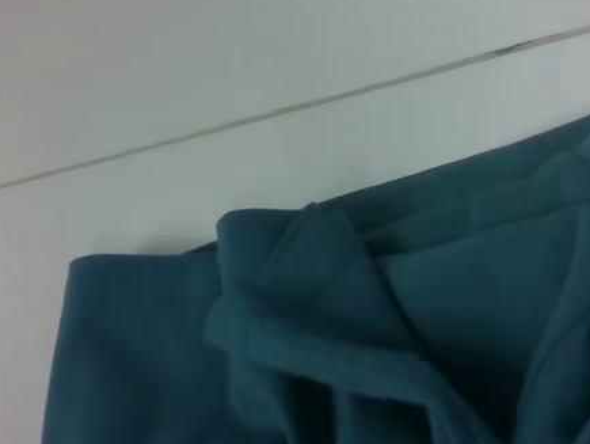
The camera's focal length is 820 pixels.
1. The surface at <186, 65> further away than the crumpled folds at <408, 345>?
Yes
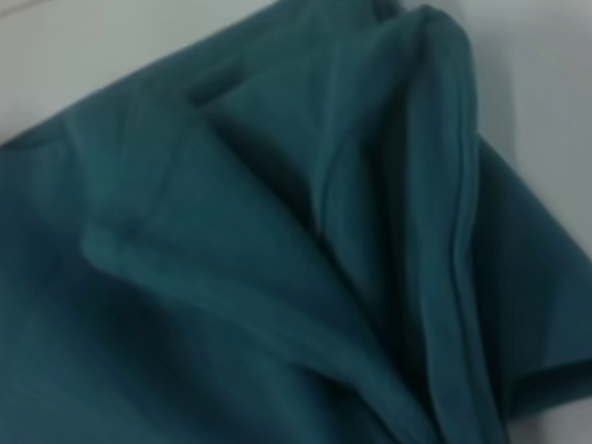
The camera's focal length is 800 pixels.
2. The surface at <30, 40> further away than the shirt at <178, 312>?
Yes
